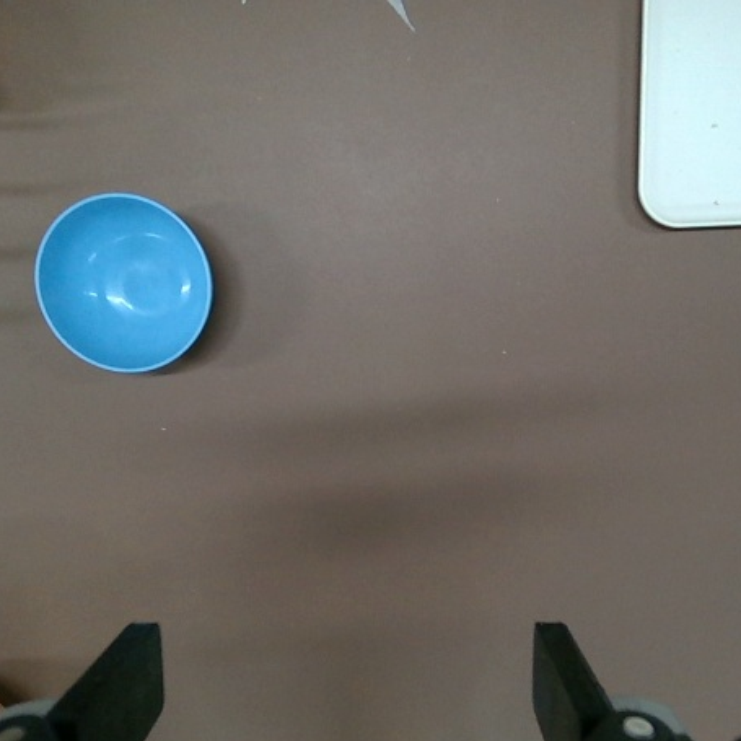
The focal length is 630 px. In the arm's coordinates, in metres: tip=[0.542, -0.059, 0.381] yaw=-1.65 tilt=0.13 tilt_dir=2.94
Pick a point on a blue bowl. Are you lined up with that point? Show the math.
Blue bowl: at (126, 289)
Going straight down, the gripper lands at: (384, 375)
Offset right in the picture: about -0.211 m
Offset up in the picture: about 0.078 m
Picture right, in the arm's axes = (cos(yaw), sin(yaw)) = (cos(-1.65), sin(-1.65)) = (-0.079, -0.997)
Picture up, in the arm's axes = (-sin(yaw), cos(yaw)) = (0.997, -0.079)
Move = offset right * picture right + offset up * picture up = -0.211 * (-0.079, -0.997) + 0.078 * (0.997, -0.079) = (0.094, 0.204) m
New position = tip + move = (0.542, -0.059) + (0.094, 0.204) = (0.636, 0.145) m
Length of the move = sqrt(0.094^2 + 0.204^2) = 0.225 m
Lined up (within 0.02 m)? 0.225 >= 0.02, so no
